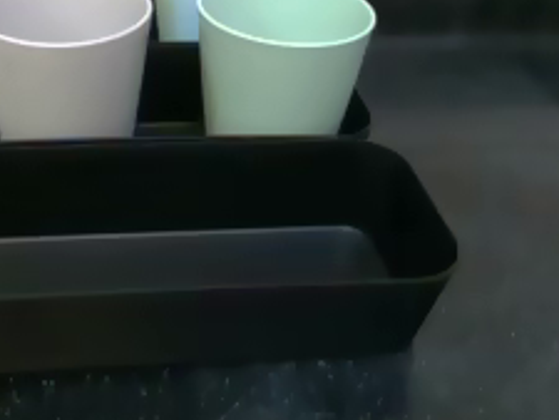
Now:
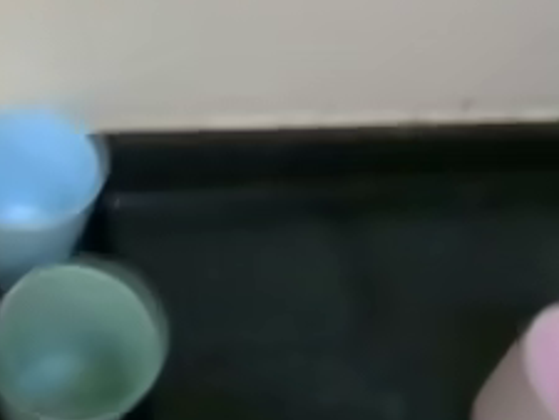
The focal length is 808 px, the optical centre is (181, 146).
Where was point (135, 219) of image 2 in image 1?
hidden
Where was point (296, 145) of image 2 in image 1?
out of view
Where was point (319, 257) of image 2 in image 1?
[525, 91]
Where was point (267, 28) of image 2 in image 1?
out of view
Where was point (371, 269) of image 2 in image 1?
out of view
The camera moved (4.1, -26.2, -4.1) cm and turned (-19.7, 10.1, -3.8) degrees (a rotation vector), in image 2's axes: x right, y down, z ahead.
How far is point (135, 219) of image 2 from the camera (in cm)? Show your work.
Same point in image 1: hidden, so can't triangulate
Depth: about 50.5 cm
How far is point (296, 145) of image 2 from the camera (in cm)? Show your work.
Same point in image 1: out of view, so can't triangulate
Depth: about 50.8 cm
